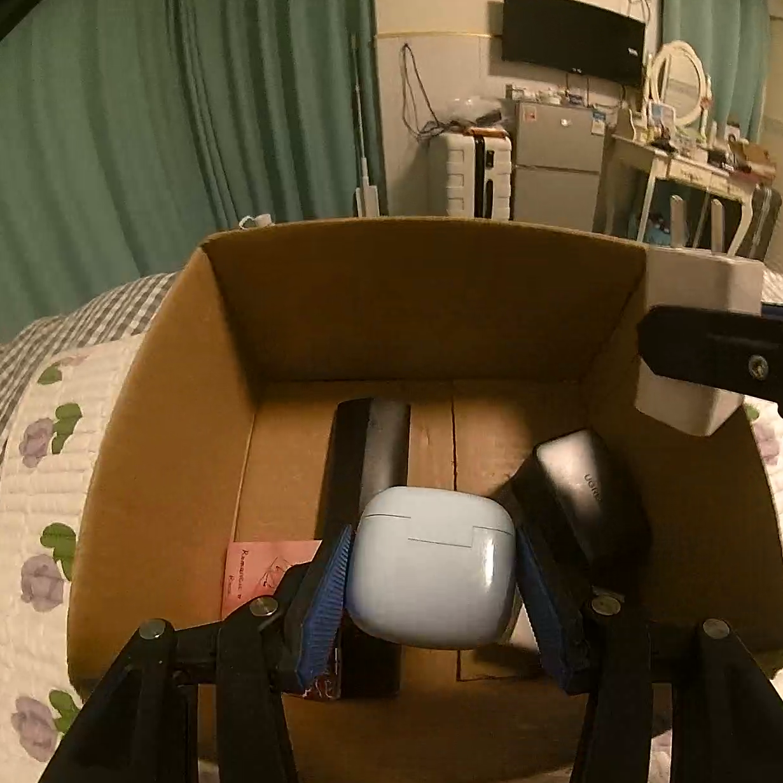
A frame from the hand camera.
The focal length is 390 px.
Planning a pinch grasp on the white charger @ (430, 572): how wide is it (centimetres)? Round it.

Approximately 5 centimetres

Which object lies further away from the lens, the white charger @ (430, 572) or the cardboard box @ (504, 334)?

The cardboard box

